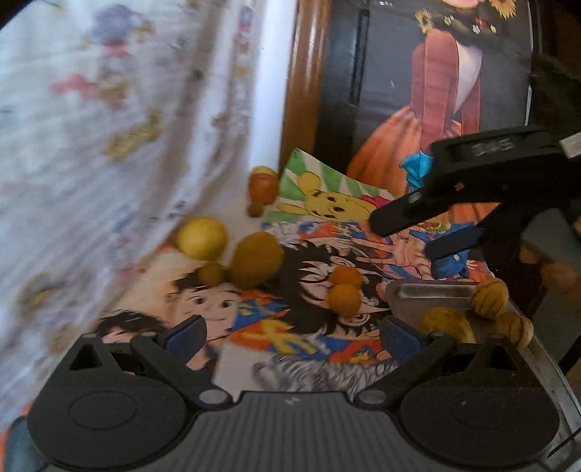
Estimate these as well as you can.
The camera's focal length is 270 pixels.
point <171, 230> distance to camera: 31.2 centimeters
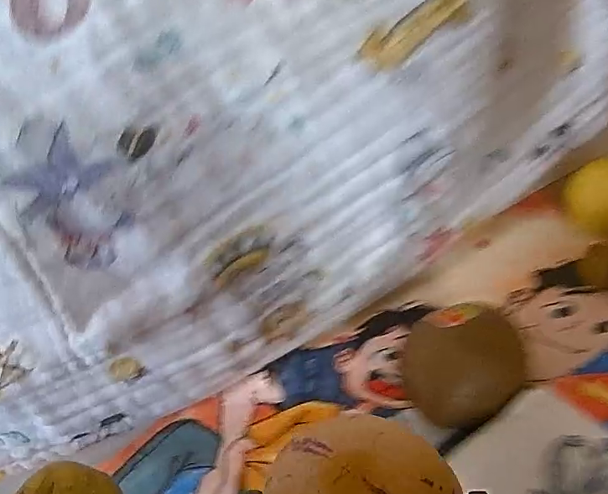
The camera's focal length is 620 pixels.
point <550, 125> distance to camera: 35.7 centimeters
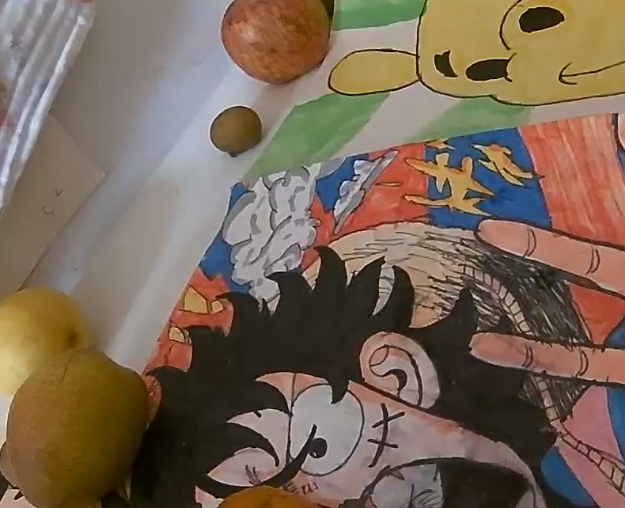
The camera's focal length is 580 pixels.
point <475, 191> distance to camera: 19.9 centimeters
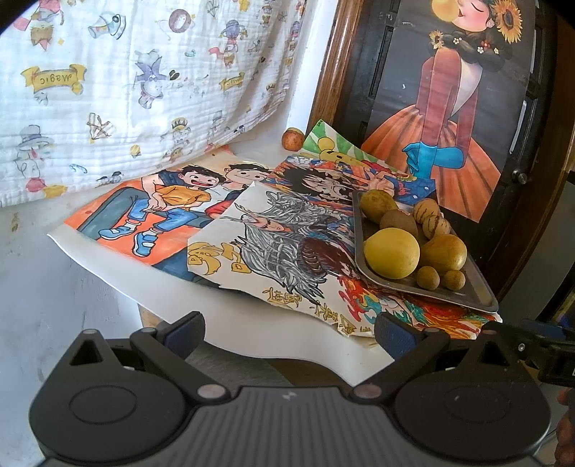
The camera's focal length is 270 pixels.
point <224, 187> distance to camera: 40.1 centimeters
